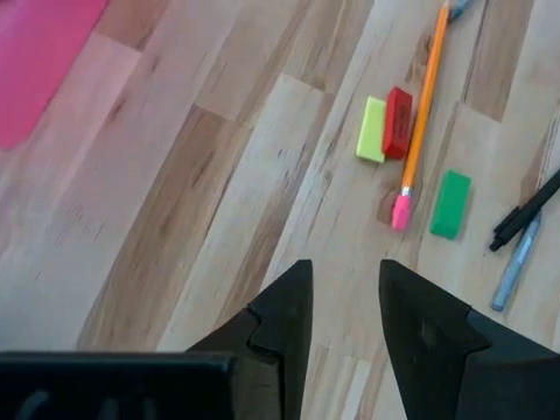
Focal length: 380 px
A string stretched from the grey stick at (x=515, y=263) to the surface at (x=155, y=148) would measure 271 mm.
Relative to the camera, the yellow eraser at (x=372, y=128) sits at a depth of 273 mm.
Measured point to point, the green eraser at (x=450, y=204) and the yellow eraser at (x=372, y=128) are 80 mm apart.
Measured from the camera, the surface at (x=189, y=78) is 267 mm away.
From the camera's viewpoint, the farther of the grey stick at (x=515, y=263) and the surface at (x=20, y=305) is the grey stick at (x=515, y=263).
